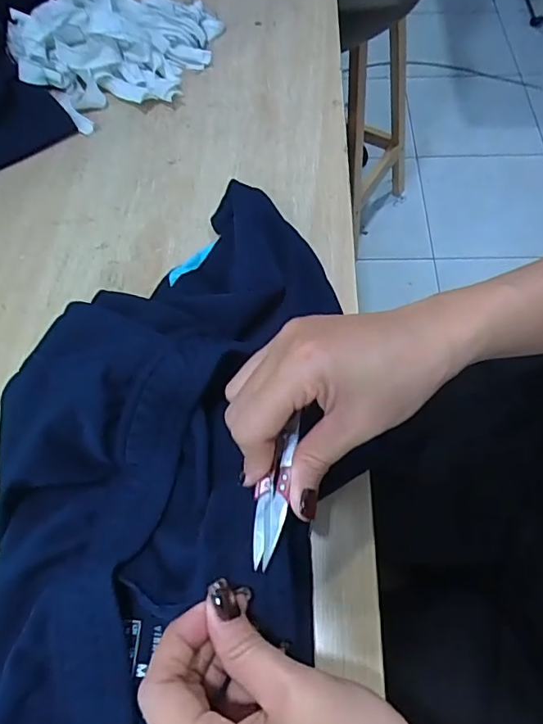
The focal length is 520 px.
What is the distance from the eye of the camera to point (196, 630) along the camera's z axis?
22.6 cm

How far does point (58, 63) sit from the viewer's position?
49.7 centimetres

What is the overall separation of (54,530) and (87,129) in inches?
14.40

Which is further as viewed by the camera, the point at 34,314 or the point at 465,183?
the point at 465,183

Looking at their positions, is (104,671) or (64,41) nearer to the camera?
(104,671)

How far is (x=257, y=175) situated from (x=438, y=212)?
1116 millimetres

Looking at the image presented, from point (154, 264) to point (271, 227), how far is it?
0.334 feet

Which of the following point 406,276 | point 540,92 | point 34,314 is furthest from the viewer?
point 540,92

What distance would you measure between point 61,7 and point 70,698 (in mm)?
593

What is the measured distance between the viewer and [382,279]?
1.346 meters

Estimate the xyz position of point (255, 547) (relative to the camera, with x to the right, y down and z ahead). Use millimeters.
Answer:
(-7, 92, 261)

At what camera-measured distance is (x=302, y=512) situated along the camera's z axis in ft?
0.842

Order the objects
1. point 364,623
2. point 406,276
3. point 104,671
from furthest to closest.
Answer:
point 406,276
point 364,623
point 104,671

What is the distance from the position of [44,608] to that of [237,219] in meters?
0.287

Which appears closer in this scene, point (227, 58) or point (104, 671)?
point (104, 671)

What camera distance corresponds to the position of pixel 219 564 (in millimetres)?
262

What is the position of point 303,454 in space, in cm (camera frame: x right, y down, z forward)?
(1.6, 4.6, 26.0)

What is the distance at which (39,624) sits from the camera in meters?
0.273

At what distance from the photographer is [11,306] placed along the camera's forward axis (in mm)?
409

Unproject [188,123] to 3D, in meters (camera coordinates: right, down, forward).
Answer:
(-0.080, -0.230, 0.497)

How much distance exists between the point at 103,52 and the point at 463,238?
1123 mm

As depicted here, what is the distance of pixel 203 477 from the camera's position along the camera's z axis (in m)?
0.316

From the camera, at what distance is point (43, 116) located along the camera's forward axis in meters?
0.500
